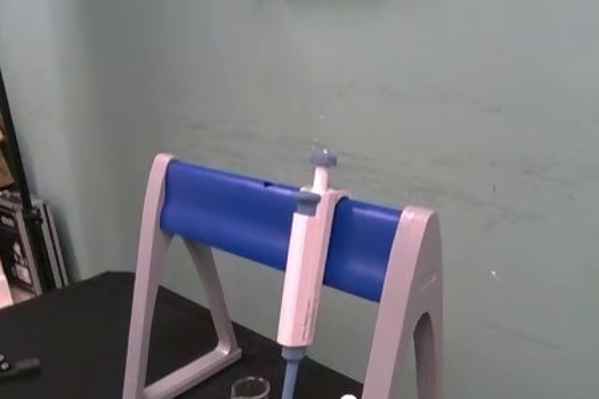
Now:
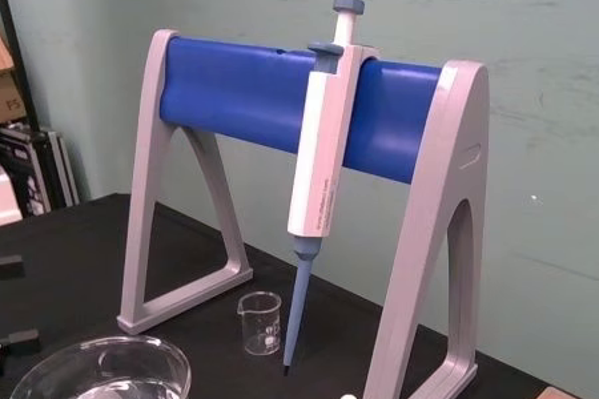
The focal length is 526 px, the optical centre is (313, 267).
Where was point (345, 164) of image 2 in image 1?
[324, 283]
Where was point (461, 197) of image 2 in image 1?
[422, 311]
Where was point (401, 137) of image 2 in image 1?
[370, 265]
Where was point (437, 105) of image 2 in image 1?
[398, 243]
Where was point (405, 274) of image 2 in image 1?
[377, 378]
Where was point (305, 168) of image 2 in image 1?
[291, 291]
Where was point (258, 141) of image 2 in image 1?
[249, 257]
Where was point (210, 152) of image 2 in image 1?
[204, 252]
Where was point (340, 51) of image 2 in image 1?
[318, 198]
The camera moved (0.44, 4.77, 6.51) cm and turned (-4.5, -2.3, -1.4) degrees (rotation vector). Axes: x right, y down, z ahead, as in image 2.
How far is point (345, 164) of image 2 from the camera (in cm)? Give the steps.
In image 1: (324, 283)
Lens distortion: small
With the camera's turn undone = (324, 283) rotated by (4.5, 2.3, 1.4) degrees = (345, 242)
Disparity in y = 242 - 164 = 78 px
Pixels from centre = 242 - 267 = -25 px
Depth = (focal length * move down - pixels from centre * move ahead) / disparity = (526 * 4.77 - (-25) * 6.51) / 78 = (2509.02 - (-162.75)) / 78 = 2671.77 / 78 = 34.3 cm
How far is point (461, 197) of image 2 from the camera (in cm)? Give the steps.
In image 1: (422, 311)
Lens distortion: small
With the camera's turn undone = (422, 311) rotated by (4.5, 2.3, 1.4) degrees = (443, 273)
Disparity in y = 273 - 197 = 76 px
Pixels from centre = 273 - 267 = 6 px
Depth = (focal length * move down - pixels from centre * move ahead) / disparity = (526 * 4.77 - 6 * 6.51) / 76 = (2509.02 - 39.06) / 76 = 2469.96 / 76 = 32.5 cm
